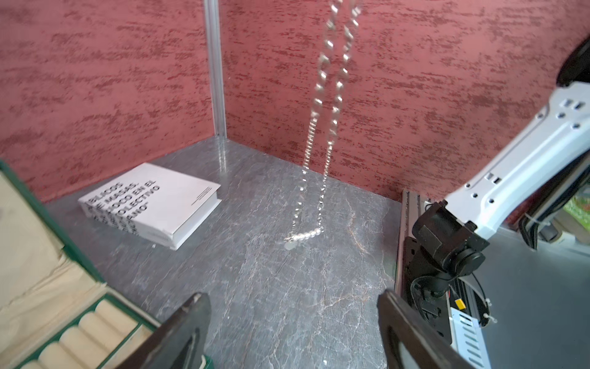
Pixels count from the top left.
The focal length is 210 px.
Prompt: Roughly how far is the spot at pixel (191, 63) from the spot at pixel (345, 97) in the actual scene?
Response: approx 0.516 m

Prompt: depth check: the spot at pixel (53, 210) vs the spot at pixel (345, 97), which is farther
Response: The spot at pixel (345, 97) is farther.

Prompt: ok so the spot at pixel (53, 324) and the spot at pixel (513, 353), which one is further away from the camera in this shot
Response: The spot at pixel (513, 353).

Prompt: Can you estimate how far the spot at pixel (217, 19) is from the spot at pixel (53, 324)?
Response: Close to 0.802 m.

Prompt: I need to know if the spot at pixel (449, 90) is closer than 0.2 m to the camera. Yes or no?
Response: No

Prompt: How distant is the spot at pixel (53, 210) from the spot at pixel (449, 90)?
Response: Close to 0.923 m.

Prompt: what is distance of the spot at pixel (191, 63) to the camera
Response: 0.690 m, roughly.

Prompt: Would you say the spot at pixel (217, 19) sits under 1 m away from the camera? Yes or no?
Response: Yes

